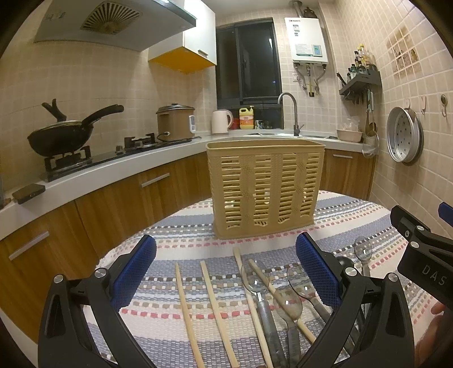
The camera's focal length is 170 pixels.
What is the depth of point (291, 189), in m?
0.26
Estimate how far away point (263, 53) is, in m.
1.61
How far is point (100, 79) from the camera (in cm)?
75.2
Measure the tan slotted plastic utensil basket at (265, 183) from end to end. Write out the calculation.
Actual span ≈ 16.9 cm
Endpoints: (265, 139), (272, 233)
Apparent span = √((272 - 265)² + (233 - 139)²) = 94 px
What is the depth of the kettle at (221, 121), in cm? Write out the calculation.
Actual span ≈ 25.7 cm
Endpoints: (211, 121), (233, 121)
Apparent span = 233 - 211 = 22 px
Distance = focal length · actual span / apparent span = 170 · 25.7 / 22 = 198.6 cm
